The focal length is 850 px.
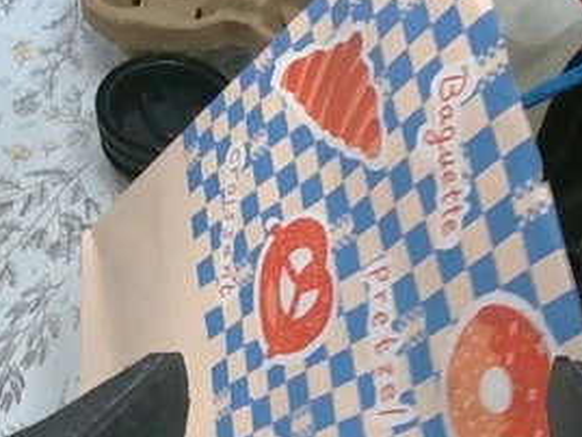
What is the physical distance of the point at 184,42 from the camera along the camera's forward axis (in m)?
0.58

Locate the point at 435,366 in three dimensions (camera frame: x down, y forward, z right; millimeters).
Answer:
(38, 216, 38)

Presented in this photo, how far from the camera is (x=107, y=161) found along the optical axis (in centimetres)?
58.7

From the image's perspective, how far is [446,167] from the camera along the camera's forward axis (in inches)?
9.04

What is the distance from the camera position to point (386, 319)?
23.7 cm

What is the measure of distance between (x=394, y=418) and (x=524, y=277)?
0.06 metres

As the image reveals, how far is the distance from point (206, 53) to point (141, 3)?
0.07m

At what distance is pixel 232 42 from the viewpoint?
59.4 cm

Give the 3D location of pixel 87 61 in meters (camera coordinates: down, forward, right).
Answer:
(-0.111, 0.631, -0.144)

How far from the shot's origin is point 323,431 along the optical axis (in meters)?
0.25

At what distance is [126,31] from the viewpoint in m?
0.58

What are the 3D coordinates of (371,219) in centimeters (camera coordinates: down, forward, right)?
(0.0, 25.4, 2.4)

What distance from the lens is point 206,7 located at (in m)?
0.62

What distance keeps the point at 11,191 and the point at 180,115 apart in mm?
119

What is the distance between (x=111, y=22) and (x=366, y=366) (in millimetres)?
400

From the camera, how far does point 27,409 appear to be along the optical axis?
0.49 m
